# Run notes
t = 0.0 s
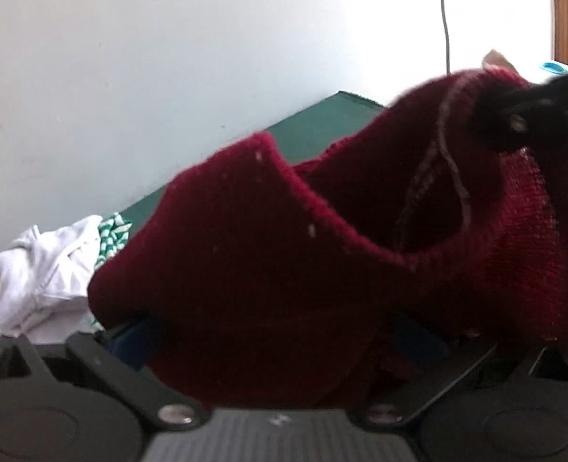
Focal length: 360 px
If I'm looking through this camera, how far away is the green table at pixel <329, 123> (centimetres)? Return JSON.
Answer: {"result_cm": 48.6}
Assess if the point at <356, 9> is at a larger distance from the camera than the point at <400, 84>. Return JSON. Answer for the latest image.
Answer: {"result": false}
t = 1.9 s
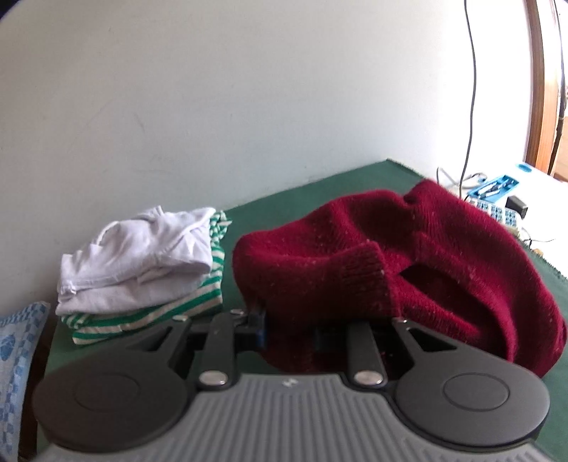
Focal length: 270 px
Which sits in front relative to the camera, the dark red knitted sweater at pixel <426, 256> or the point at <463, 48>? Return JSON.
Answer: {"result": "dark red knitted sweater at pixel <426, 256>"}
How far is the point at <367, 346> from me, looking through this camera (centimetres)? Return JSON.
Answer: {"result_cm": 7.7}
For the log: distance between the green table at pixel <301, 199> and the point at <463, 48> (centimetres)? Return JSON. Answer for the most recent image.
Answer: {"result_cm": 65.0}
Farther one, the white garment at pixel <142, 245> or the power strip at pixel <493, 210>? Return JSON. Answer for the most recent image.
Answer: {"result": "power strip"}
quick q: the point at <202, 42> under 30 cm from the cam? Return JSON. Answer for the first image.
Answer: {"result": false}
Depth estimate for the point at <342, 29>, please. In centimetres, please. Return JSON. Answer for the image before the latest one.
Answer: {"result_cm": 51.5}
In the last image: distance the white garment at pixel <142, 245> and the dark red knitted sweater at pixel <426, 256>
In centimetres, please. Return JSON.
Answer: {"result_cm": 33.1}
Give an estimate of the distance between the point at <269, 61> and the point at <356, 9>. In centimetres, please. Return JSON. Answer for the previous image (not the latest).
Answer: {"result_cm": 18.7}
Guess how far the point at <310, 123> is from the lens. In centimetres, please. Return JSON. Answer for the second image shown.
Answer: {"result_cm": 50.7}
